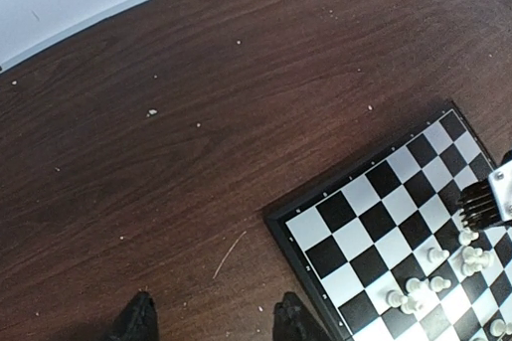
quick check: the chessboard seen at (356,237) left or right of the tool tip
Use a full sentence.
Relative to the end effector, the chessboard seen at (356,237) falls on the right.
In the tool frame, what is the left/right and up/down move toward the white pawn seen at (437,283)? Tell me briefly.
Go 0.221 meters to the right and 0.153 meters down.
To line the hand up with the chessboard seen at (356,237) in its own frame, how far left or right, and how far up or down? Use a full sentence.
Move the gripper 0.135 meters to the right and 0.121 meters down.
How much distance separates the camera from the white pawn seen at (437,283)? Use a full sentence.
From the lens, the white pawn seen at (437,283) is about 0.257 meters away.
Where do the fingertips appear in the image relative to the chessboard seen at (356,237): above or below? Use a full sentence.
The fingertips appear below the chessboard seen at (356,237) in the image.
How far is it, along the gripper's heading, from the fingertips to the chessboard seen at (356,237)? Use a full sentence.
The forward offset of the chessboard seen at (356,237) from the gripper's fingertips along the approach axis is 0.162 meters.
